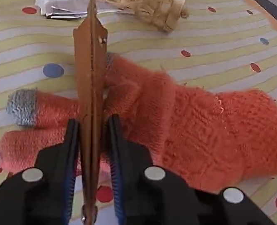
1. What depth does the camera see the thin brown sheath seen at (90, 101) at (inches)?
4 inches.
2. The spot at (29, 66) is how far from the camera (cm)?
17 centimetres or so.
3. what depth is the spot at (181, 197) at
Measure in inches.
It's about 3 inches away.
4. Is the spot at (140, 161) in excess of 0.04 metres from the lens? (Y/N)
Y
